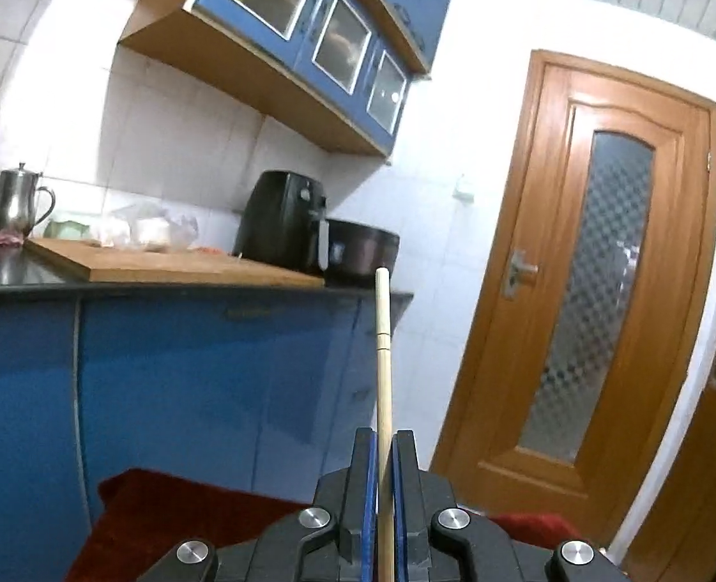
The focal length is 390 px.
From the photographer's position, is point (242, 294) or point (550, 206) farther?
point (550, 206)

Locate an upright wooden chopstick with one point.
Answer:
[382,361]

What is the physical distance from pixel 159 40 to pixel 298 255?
0.736 metres

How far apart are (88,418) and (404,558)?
58.0cm

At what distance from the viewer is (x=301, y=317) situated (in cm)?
93.0

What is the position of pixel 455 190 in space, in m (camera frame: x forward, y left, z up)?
(1.474, -0.373, 0.400)

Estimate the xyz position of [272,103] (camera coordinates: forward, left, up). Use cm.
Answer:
(117.9, 28.7, 62.0)

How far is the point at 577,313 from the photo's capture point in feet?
4.182

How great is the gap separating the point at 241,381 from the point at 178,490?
42.1 centimetres

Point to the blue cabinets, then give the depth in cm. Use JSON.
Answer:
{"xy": [142, 386], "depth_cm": 54.9}

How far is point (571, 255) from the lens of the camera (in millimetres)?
1287

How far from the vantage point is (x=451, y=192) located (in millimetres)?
1479

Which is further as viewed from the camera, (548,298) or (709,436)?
(548,298)

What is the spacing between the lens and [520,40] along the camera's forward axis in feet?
4.444

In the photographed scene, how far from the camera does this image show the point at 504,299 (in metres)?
1.385

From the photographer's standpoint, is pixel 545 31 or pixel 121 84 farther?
pixel 545 31

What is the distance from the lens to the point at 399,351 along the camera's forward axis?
5.099 feet

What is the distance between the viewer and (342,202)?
167.4 cm

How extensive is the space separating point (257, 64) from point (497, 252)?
1.037 meters
